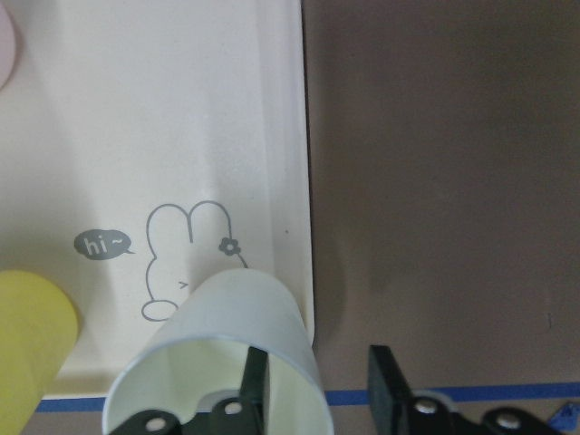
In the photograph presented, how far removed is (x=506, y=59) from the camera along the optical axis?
188 mm

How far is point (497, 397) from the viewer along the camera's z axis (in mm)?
237

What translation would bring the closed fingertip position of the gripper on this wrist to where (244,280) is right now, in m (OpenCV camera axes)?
(-0.035, -0.029, 0.035)

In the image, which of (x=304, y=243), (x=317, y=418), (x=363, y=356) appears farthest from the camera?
(x=363, y=356)

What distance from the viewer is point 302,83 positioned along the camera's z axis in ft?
0.62

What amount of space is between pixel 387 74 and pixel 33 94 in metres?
0.16

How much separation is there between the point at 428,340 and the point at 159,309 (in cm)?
14.4

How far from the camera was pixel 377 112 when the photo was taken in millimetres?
195

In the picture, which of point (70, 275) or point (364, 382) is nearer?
point (70, 275)

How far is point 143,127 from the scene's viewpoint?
195mm

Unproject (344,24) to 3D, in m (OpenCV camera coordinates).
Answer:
(0.023, -0.085, 0.184)

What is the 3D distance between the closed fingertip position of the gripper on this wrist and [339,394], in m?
0.09

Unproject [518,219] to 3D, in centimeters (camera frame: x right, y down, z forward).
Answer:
(11.3, 0.0, 20.9)

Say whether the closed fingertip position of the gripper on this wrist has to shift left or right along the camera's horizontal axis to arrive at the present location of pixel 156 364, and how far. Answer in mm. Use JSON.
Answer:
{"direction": "left", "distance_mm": 69}

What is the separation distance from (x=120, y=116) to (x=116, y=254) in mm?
68

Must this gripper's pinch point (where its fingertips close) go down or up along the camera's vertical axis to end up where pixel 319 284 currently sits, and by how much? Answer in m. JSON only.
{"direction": "up", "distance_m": 0.024}

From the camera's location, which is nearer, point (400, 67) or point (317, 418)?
point (317, 418)

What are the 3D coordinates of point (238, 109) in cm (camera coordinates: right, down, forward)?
(-2.4, -5.0, 19.2)

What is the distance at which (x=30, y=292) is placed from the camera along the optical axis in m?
0.19

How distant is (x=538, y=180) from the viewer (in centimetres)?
20.4

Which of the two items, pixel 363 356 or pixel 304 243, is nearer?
pixel 304 243

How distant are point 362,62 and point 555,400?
21.6cm

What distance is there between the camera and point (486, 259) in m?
0.21

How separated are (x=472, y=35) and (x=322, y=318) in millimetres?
153

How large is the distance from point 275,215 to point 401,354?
10.5 centimetres

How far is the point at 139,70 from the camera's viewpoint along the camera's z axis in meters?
0.19

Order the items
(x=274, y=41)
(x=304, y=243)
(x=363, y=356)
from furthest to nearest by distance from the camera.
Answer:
(x=363, y=356)
(x=304, y=243)
(x=274, y=41)
